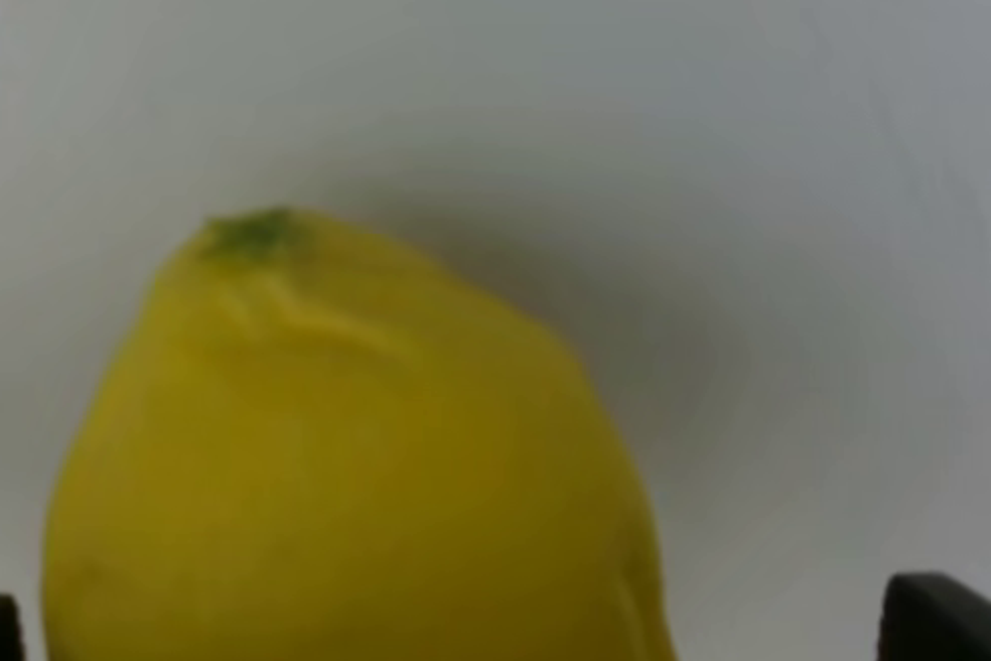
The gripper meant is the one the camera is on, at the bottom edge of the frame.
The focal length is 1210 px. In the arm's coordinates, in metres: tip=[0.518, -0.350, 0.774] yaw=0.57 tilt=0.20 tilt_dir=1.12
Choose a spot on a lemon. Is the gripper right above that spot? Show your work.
Lemon: pixel (365, 531)
Where the gripper would land: (458, 650)
Offset right in the image ≈ -0.011 m
Offset up in the image ≈ 0.019 m
Image right, in the arm's axes = (cos(yaw), sin(yaw)) = (cos(0.57), sin(0.57)) = (0.842, 0.540)
Image up, in the arm's axes = (-sin(yaw), cos(yaw)) = (-0.540, 0.842)
Move = offset right × image right + offset up × image up = -0.011 × (0.842, 0.540) + 0.019 × (-0.540, 0.842) = (-0.020, 0.010) m
Goal = tip + move = (0.518, -0.350) + (-0.020, 0.010) = (0.498, -0.340) m
Length of the move = √((-0.020)² + 0.010²) = 0.022 m
Lined up (within 0.02 m)? 0.022 ≥ 0.02, so no
